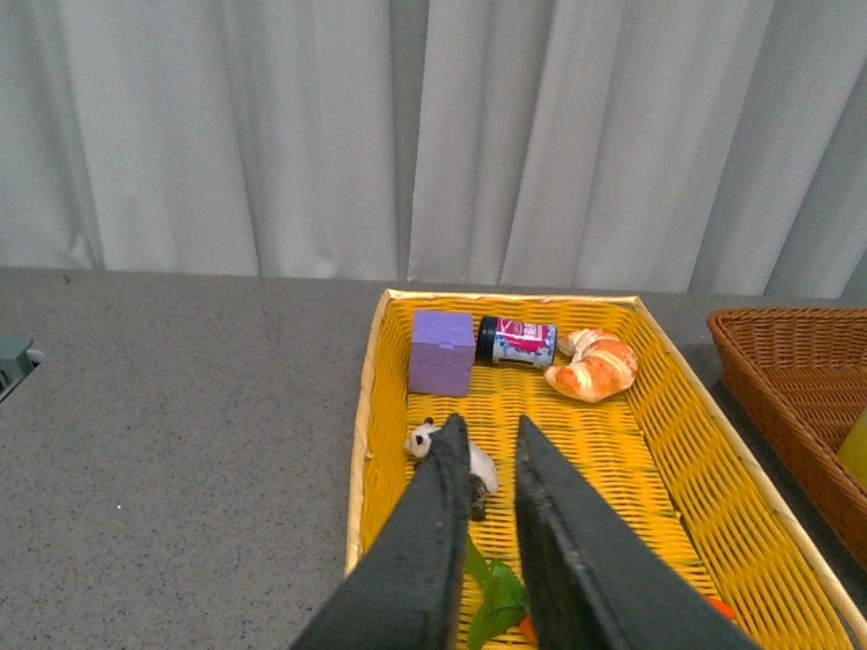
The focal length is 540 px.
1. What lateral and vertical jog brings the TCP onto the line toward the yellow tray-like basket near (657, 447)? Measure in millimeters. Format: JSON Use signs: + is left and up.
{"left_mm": -188, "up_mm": -257}
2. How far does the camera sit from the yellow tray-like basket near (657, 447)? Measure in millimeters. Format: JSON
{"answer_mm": 473}
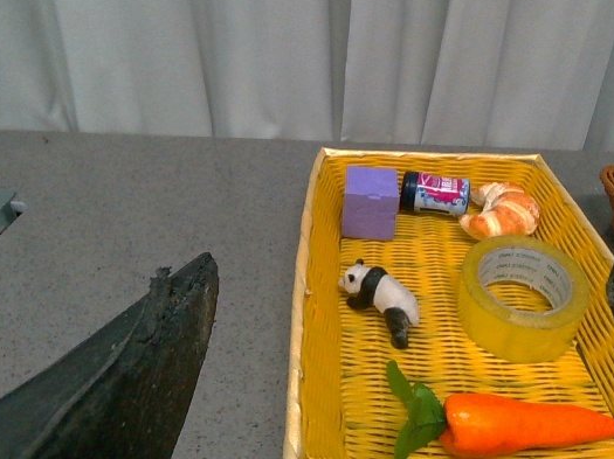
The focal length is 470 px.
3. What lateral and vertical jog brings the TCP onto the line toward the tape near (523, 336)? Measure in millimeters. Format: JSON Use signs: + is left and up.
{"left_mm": -119, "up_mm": -231}
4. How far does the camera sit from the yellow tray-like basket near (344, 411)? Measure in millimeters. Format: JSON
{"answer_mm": 347}
